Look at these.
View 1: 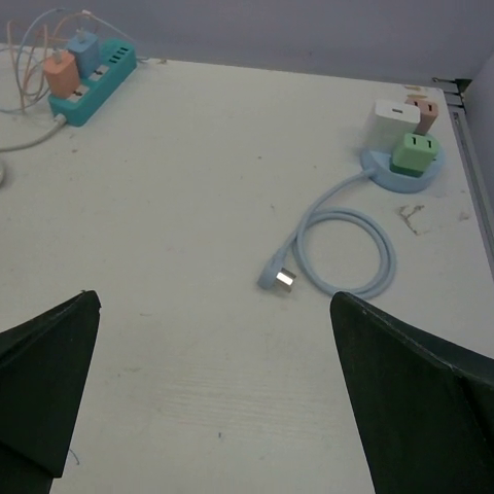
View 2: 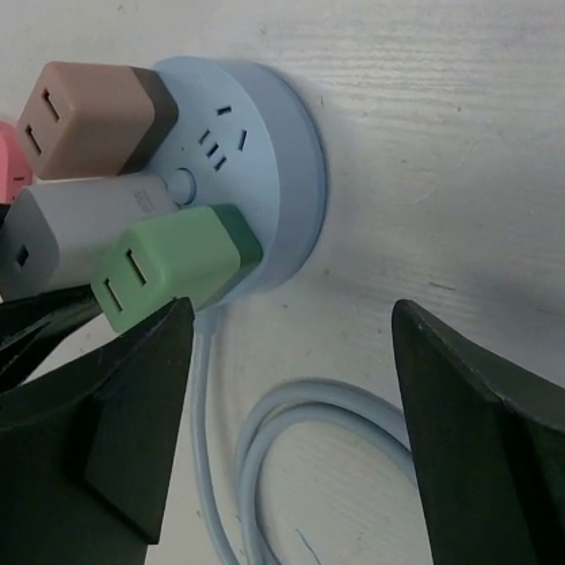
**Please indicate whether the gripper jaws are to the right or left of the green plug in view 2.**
right

